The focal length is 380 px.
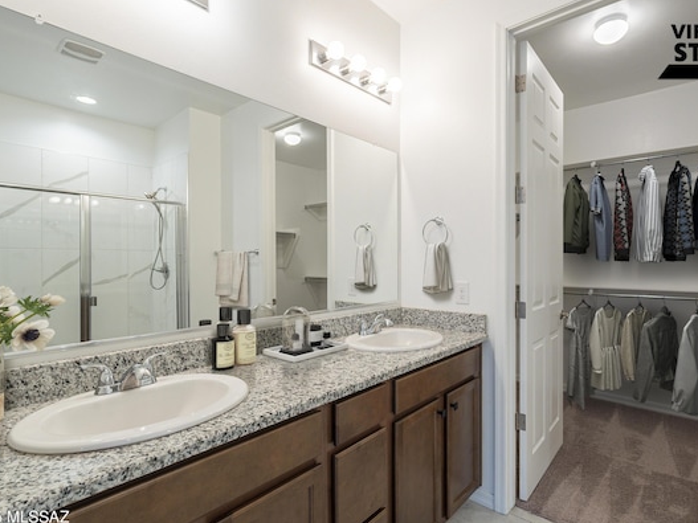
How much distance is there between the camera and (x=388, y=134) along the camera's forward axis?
218 centimetres

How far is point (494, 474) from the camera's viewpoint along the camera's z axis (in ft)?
6.01

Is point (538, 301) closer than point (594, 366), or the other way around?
point (538, 301)

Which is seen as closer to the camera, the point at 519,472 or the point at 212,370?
the point at 212,370

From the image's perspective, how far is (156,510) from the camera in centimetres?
77

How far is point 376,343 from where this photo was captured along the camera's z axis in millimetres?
1860

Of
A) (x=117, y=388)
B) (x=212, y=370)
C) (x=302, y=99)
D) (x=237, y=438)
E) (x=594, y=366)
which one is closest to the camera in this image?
(x=237, y=438)

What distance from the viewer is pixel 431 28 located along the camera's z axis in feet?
6.85

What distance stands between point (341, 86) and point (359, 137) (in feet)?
0.86

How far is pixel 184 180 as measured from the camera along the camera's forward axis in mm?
1440

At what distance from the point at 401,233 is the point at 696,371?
2.27 metres

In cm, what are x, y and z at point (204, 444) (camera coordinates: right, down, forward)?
(-30, 38, 82)

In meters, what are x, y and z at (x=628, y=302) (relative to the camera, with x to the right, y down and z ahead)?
(2.35, 0.35, 3.02)

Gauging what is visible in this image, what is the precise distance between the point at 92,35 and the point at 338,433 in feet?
4.59

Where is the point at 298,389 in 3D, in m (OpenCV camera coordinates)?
(-0.14, 0.37, 1.11)

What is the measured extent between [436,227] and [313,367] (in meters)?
1.10

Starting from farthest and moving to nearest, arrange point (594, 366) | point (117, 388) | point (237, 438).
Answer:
1. point (594, 366)
2. point (117, 388)
3. point (237, 438)

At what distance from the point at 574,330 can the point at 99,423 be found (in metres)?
3.22

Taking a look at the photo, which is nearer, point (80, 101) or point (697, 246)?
point (80, 101)

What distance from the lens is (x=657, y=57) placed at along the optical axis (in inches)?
92.9

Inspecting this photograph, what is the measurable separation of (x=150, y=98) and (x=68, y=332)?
2.60 ft

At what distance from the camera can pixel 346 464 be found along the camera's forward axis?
116 centimetres

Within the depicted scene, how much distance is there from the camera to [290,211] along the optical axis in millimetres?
1802
